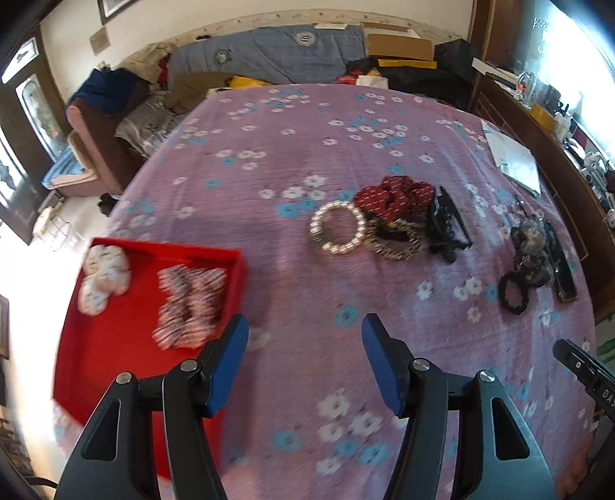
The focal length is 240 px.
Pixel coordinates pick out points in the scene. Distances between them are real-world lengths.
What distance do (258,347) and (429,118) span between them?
552 mm

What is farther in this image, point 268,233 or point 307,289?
point 268,233

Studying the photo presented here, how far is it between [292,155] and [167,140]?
0.957 ft

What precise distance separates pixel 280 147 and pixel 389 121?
0.24 meters

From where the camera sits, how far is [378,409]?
172mm

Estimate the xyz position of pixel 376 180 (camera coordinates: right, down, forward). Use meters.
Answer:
(0.098, -0.106, 0.308)

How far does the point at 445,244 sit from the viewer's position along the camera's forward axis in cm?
22.7

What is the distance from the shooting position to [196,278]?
204 mm

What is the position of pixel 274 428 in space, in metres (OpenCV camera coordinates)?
(-0.028, 0.150, 0.166)

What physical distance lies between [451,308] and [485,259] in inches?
3.80

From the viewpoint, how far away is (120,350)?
188 mm

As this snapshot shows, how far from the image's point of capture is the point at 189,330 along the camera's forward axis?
0.18 m

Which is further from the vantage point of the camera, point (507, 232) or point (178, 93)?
point (178, 93)

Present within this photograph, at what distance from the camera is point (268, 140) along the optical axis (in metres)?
0.36

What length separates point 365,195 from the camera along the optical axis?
0.25 meters

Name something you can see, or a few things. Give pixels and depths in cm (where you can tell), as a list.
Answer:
- pearl bracelet (337, 228)
- black-and-gold band (396, 240)
- white scrunchie (104, 277): 18.7 cm
- red scrunchie (396, 196): 22.3 cm
- red tray (115, 346): 19.0 cm
- wooden sideboard (552, 163)

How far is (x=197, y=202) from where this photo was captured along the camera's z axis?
11.73 inches

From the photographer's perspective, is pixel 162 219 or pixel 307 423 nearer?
pixel 307 423
